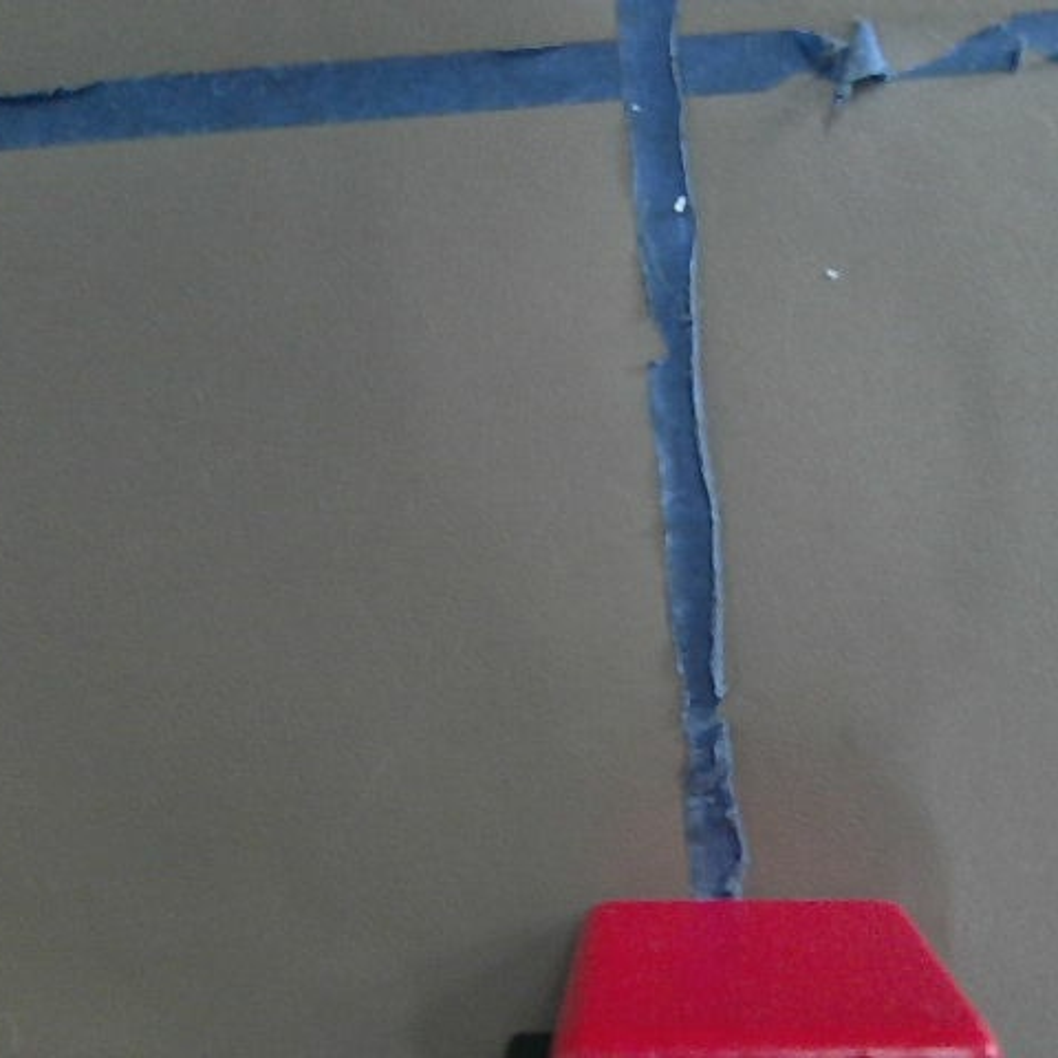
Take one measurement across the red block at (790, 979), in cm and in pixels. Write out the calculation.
Real size: about 4.8 cm
Opposite edges: (571, 979), (951, 979)
Size in pixels = 951 - 571 = 380 px
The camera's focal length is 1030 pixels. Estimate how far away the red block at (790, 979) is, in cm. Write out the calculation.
Depth = focal length * real size / size in pixels = 1030 * 4.8 / 380 = 13.0 cm
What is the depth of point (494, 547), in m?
0.162
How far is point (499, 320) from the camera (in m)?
0.164
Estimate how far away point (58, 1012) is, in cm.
15.8
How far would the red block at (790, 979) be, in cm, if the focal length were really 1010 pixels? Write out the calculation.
Depth = focal length * real size / size in pixels = 1010 * 4.8 / 380 = 12.8 cm
